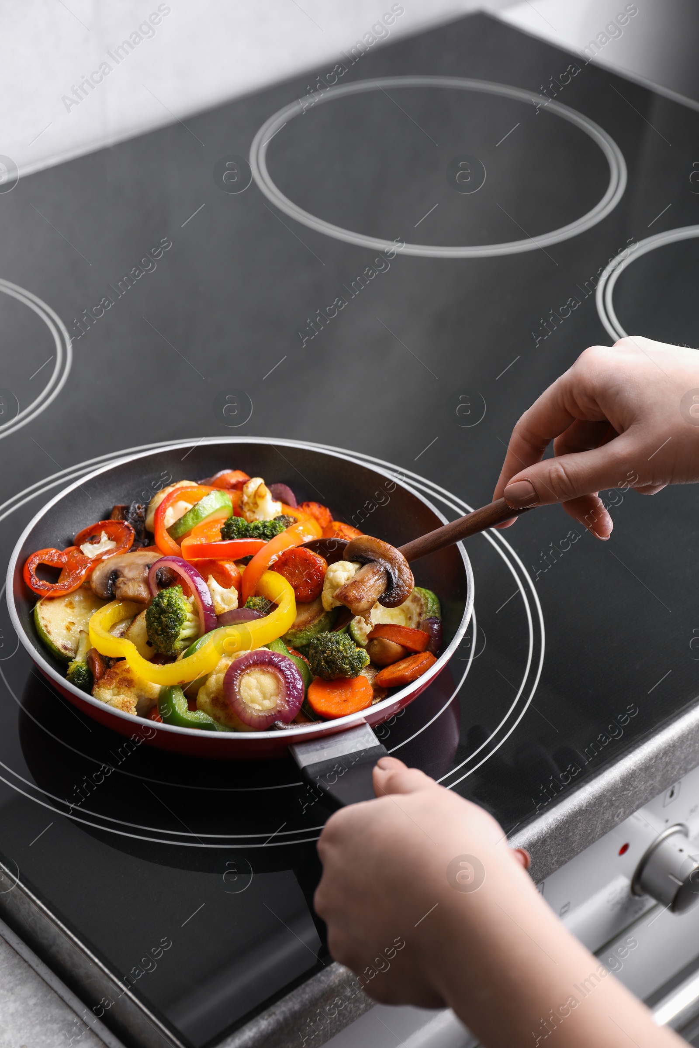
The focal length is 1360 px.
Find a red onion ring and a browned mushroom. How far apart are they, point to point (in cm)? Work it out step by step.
Red onion ring: pixel (285, 689), depth ~ 62.6 cm
Browned mushroom: pixel (375, 575), depth ~ 67.1 cm
Gap across the image ~ 6.6 cm
Depth gap = 67.1 - 62.6 = 4.5 cm
Straight-line distance = sqrt(gap across the image**2 + depth gap**2) = sqrt(6.6**2 + 4.5**2) = 8.0 cm
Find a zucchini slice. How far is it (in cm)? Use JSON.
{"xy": [65, 621], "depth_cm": 67.1}
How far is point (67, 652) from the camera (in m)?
0.656
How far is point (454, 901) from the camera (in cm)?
52.0
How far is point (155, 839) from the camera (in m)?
0.604
